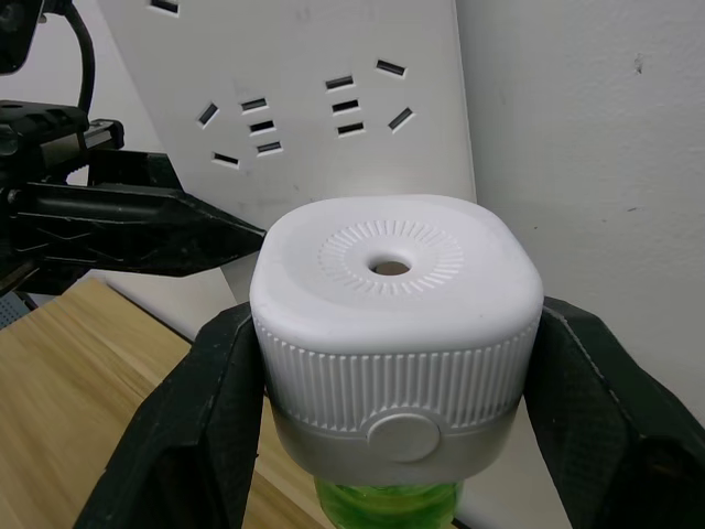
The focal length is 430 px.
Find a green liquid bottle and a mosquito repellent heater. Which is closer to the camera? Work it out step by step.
Green liquid bottle: pixel (380, 501), depth ≈ 9.5 cm
Mosquito repellent heater: pixel (396, 330), depth ≈ 6.8 cm
Depths: 6.8 < 9.5
Closer to the camera: mosquito repellent heater
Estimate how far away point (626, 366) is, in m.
0.067
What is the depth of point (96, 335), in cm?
46.0
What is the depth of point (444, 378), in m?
0.071
